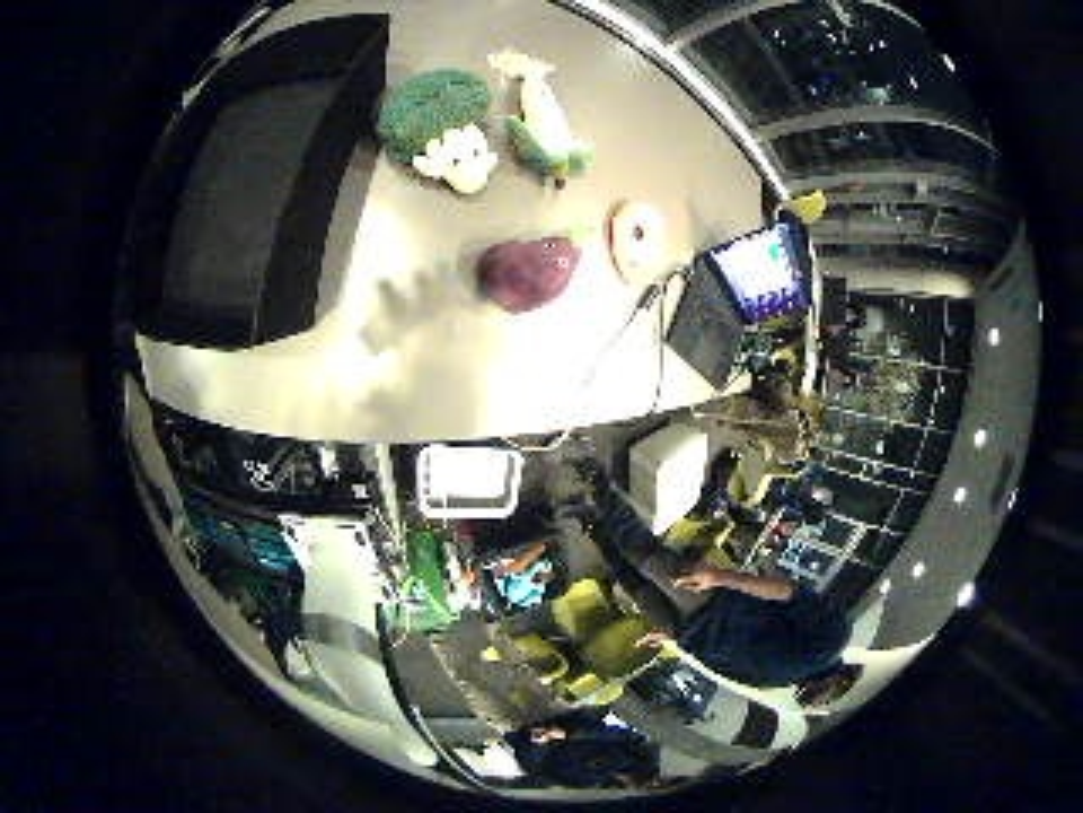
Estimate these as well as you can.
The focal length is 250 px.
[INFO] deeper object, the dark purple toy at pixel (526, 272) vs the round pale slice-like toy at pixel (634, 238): round pale slice-like toy
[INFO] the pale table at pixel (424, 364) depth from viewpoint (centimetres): 30
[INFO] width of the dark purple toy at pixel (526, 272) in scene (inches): 3
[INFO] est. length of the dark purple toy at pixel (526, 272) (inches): 5
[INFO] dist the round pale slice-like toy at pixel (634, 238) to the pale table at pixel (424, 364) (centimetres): 40
